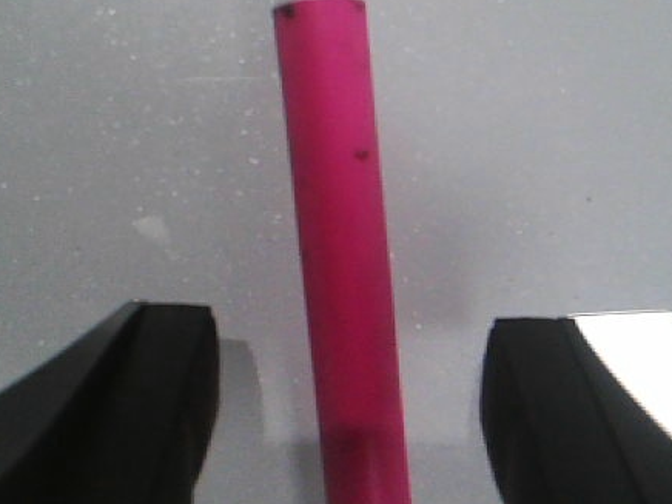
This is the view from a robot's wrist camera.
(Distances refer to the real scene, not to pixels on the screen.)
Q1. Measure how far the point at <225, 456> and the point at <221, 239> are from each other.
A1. 4.1 cm.

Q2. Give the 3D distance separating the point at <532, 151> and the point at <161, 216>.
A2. 6.9 cm.

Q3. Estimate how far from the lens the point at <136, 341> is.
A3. 9.6 cm.

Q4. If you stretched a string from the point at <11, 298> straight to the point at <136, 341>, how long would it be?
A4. 5.5 cm.

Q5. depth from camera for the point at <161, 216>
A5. 13.8 cm.

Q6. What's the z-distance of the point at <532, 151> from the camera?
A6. 13.9 cm.

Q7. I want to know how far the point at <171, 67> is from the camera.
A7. 13.3 cm.

